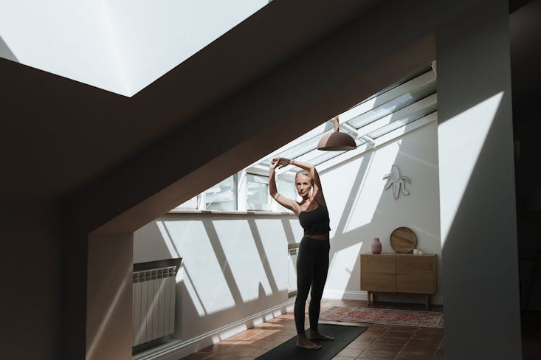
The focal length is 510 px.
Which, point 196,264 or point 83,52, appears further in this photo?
point 196,264

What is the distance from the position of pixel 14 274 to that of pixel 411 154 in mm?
6403

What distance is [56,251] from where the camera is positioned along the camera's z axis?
2.99 metres

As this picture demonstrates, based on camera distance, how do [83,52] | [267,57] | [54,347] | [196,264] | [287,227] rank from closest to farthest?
1. [83,52]
2. [267,57]
3. [54,347]
4. [196,264]
5. [287,227]

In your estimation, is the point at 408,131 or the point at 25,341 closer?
the point at 25,341

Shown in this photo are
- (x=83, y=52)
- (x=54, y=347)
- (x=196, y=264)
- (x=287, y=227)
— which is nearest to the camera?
(x=83, y=52)

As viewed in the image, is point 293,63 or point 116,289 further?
point 116,289

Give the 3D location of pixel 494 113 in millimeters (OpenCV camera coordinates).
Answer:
(1023, -301, 2319)

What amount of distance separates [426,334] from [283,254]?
2233 millimetres

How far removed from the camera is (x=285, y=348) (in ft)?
16.3

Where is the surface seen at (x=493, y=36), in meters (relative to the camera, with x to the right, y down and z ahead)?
(1.03, -0.66, 2.36)

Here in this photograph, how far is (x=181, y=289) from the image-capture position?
15.6 feet

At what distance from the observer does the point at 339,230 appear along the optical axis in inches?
335

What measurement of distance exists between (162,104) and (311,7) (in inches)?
31.3

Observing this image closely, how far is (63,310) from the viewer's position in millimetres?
3023

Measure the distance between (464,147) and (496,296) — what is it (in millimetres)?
692

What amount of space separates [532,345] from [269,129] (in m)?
4.24

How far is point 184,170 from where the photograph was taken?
2741mm

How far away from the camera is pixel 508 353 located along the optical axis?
7.32 ft

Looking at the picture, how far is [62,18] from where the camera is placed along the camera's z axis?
6.38ft

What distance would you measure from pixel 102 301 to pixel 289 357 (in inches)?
84.6

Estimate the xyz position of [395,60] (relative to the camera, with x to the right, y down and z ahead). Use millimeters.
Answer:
(631, -599, 2557)

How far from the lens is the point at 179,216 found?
4.78m
